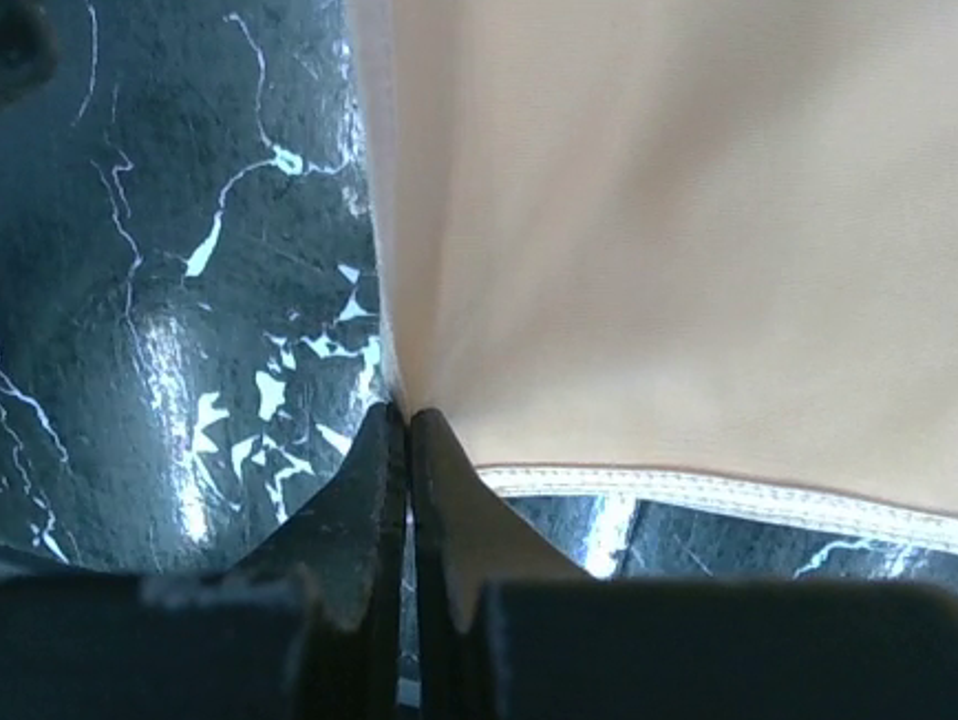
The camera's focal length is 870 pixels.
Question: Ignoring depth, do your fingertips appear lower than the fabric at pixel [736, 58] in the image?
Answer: yes

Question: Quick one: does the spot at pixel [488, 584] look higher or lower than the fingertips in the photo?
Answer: lower

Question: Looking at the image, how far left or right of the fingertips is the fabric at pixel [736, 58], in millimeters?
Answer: 49 mm right

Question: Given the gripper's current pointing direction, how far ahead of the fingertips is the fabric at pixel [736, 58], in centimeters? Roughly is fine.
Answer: 3 cm

